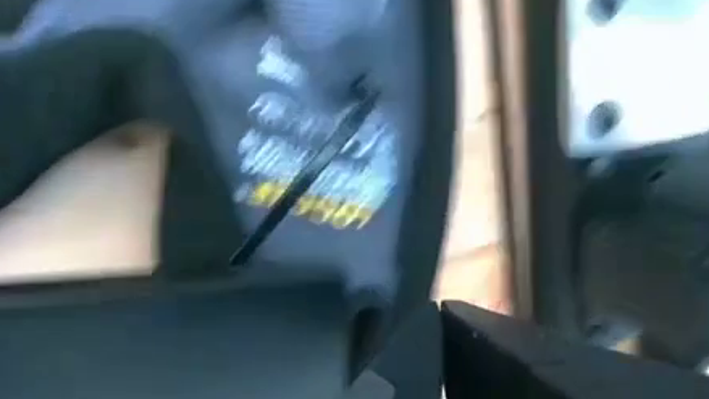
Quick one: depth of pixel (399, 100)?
0.140 m
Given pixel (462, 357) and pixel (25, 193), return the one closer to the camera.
Pixel (462, 357)
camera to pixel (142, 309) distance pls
0.129 m
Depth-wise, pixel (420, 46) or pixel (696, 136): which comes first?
Pixel (420, 46)
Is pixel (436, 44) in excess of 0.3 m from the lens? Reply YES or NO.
NO
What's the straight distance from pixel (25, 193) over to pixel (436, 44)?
0.105 m
